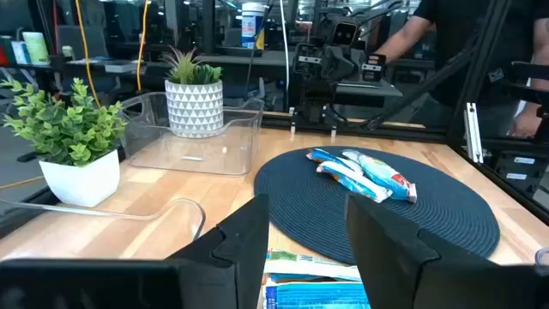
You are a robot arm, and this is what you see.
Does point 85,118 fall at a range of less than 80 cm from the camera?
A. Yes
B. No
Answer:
A
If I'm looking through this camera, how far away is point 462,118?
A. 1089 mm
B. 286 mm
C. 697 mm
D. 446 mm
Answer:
C
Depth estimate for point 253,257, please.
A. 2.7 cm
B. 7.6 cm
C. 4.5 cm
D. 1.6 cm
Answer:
B
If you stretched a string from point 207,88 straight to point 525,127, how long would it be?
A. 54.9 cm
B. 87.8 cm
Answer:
B
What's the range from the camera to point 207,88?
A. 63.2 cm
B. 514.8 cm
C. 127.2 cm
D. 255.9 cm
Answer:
A
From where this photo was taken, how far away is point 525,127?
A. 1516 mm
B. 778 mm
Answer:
B
